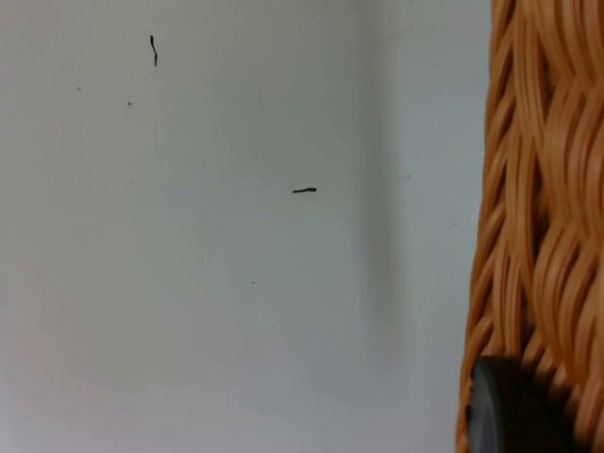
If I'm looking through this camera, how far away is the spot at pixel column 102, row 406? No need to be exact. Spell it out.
twenty-eight centimetres

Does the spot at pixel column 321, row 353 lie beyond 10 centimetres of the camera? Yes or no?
yes

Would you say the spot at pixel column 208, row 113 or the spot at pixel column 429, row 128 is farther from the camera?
the spot at pixel column 429, row 128

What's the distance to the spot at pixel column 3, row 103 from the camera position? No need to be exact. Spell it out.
twenty-five centimetres

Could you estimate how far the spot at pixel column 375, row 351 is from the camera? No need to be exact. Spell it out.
thirty-five centimetres

